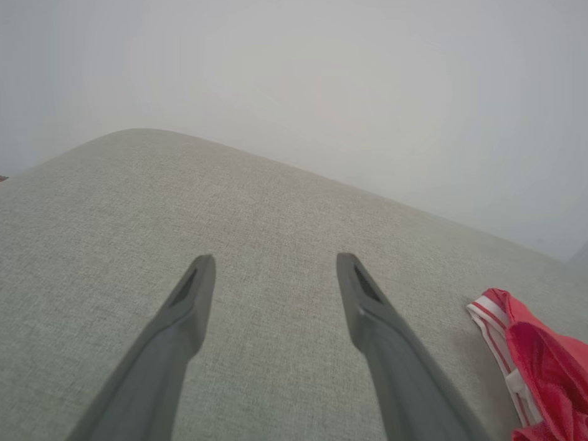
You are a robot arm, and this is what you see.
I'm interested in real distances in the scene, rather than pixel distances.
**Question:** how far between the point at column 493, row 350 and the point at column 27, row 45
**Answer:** Just about 0.965 meters.

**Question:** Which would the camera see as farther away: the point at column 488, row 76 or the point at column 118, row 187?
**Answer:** The point at column 488, row 76 is farther.

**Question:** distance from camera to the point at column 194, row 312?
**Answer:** It's roughly 0.080 meters from the lens.

